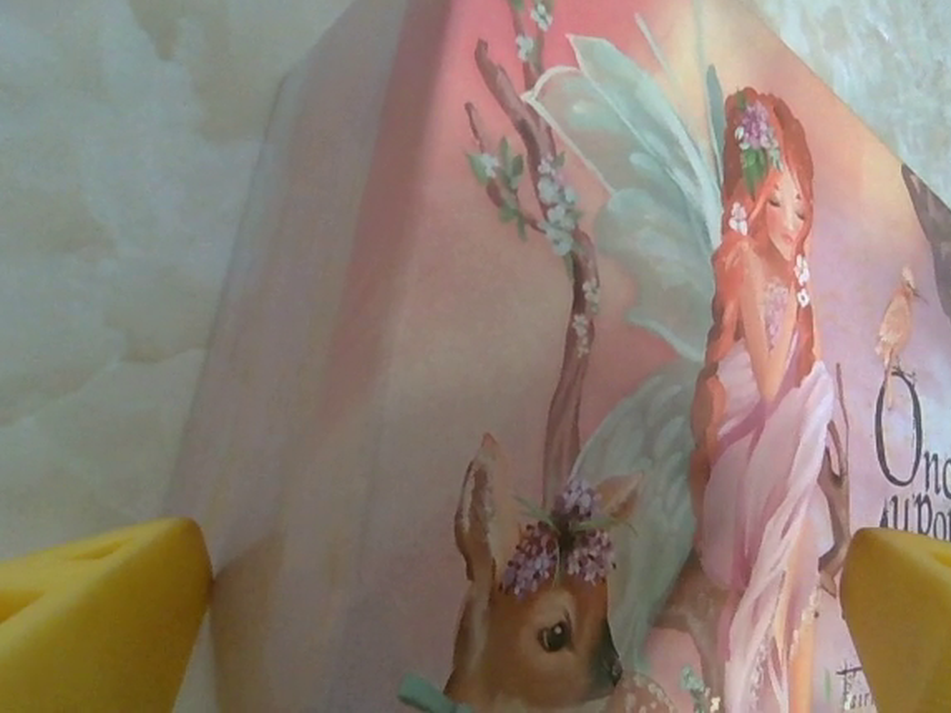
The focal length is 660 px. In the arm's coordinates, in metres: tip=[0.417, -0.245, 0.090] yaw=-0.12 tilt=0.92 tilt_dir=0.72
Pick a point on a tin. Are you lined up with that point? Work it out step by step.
Tin: at (546, 330)
Going straight down, the gripper lands at: (525, 558)
Error right in the image ≈ -0.009 m, after correcting for the viewing angle (in raw pixels, the point is right of the landing spot)
Error up in the image ≈ 0.030 m
Image right, in the arm's axes = (cos(yaw), sin(yaw)) = (cos(-0.12), sin(-0.12)) = (0.993, -0.120)
Image up, in the arm's axes = (-sin(yaw), cos(yaw)) = (0.120, 0.993)
Move = error right · image right + error up · image up = -0.009 · (0.993, -0.120) + 0.030 · (0.120, 0.993) = (-0.005, 0.031) m
New position = tip + move = (0.417, -0.245) + (-0.005, 0.031) = (0.412, -0.214) m
Distance to move = √((-0.005)² + 0.031²) = 0.031 m
Lined up (within 0.02 m)? 0.031 ≥ 0.02, so no
